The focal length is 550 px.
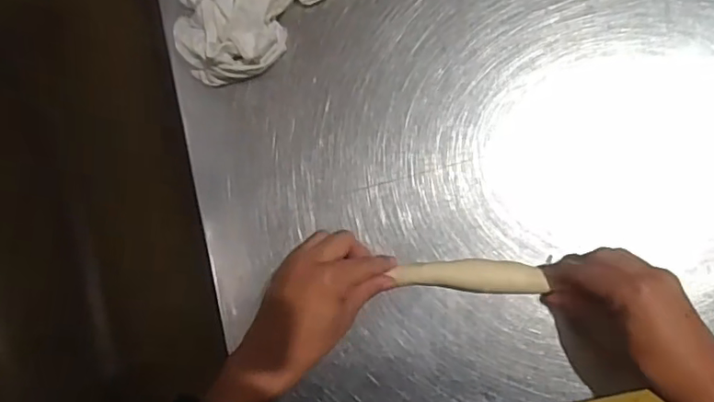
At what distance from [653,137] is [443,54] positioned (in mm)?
198

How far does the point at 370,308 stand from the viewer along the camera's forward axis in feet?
1.584

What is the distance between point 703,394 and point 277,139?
1.236 feet

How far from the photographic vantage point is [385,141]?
48.9cm

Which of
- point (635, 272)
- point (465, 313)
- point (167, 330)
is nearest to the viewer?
point (635, 272)

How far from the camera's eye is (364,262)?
1.449 feet

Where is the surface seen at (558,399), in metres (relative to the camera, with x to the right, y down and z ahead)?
(0.169, 0.167, 0.462)

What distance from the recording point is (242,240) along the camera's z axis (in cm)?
50.1

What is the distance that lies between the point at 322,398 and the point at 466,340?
0.441 feet

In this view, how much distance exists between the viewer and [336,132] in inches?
19.45

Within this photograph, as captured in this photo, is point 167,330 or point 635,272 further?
point 167,330

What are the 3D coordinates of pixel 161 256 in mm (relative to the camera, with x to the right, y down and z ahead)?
(-309, 87, 861)

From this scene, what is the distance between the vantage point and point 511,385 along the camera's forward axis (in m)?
0.467

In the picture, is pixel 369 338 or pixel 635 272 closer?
pixel 635 272

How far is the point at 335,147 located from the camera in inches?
19.41

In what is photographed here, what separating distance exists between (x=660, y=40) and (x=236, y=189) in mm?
398

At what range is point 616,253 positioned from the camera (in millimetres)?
423

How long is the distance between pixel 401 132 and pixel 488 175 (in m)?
0.085

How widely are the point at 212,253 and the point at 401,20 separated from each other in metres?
0.276

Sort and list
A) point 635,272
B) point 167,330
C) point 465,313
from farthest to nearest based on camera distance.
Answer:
point 167,330
point 465,313
point 635,272

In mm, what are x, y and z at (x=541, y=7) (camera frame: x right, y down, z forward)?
(164, -173, 484)

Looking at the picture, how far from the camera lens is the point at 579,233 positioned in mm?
477
